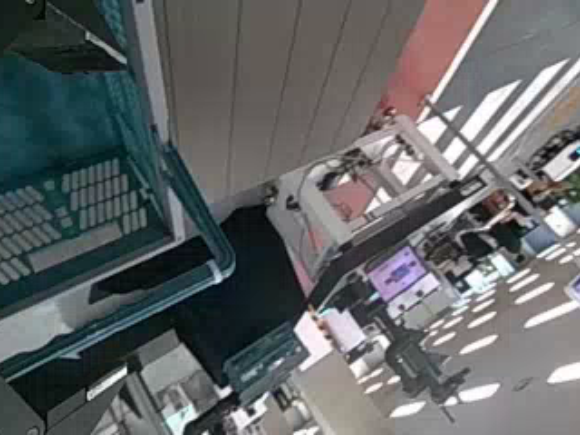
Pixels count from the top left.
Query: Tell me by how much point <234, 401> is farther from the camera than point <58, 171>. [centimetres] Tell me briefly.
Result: Depth-wise, point <234, 401> exceeds point <58, 171> by 202 cm.
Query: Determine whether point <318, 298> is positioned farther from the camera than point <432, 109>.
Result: no
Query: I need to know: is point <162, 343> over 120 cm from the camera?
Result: yes
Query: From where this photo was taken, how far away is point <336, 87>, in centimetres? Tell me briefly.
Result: Point <336, 87> has a depth from the camera of 67 cm.
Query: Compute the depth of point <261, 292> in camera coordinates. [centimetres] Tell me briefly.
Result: Seen from the camera, point <261, 292> lies at a depth of 246 cm.
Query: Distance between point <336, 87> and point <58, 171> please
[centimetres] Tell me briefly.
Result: distance from point <336, 87> to point <58, 171> is roughly 43 cm
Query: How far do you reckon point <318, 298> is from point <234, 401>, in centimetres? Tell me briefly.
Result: The distance from point <318, 298> to point <234, 401> is 90 cm.
